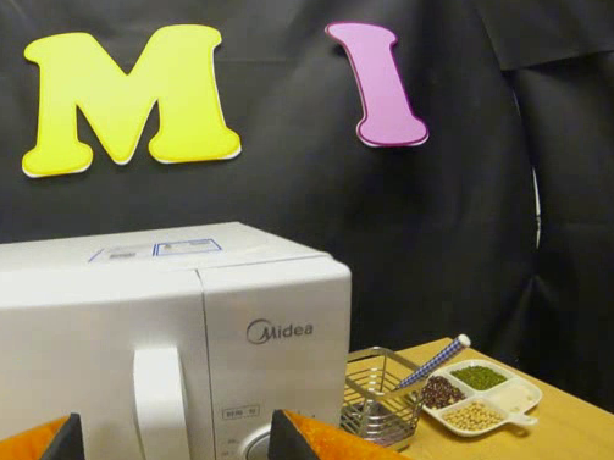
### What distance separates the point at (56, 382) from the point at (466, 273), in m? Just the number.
0.715

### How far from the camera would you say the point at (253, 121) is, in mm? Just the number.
611

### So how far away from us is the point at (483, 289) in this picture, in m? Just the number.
0.723

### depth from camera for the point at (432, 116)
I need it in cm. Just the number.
70.7

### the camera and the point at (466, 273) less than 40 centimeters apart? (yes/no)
No

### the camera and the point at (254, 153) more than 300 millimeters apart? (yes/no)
Yes

